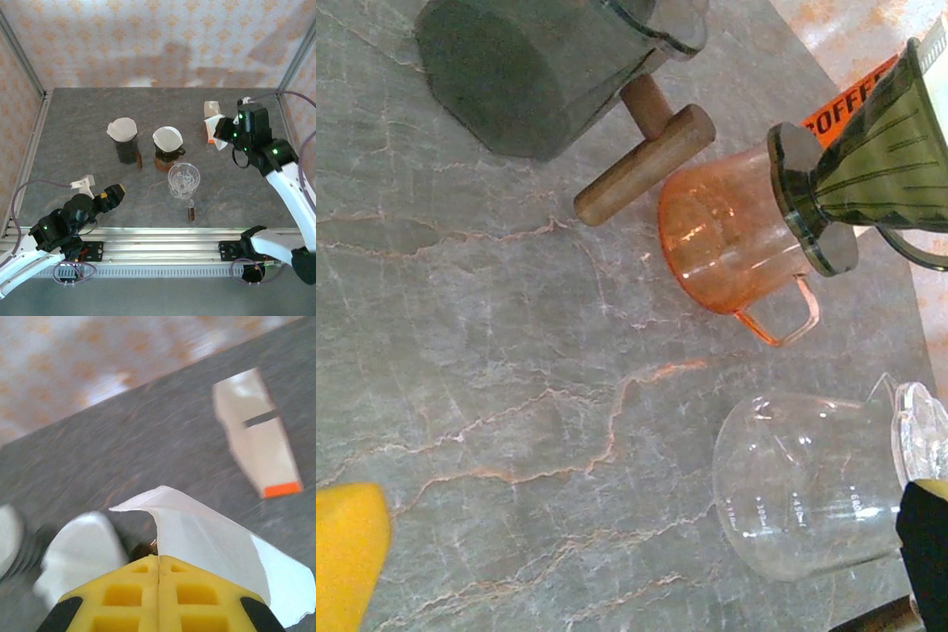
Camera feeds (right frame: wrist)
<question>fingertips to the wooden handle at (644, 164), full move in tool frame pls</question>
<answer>Right by 0.1cm, then up by 3.2cm, then forward by 17.3cm</answer>
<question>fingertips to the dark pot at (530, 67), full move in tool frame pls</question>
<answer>Left by 4.8cm, then up by 7.2cm, then forward by 17.3cm</answer>
